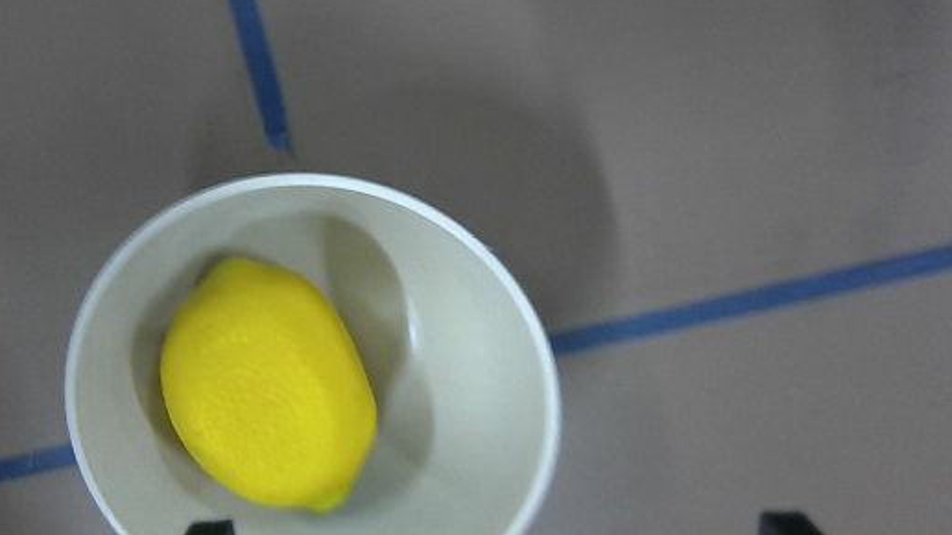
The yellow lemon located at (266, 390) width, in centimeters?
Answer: 7.6 centimeters
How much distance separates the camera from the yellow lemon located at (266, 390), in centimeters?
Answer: 27.1 centimeters
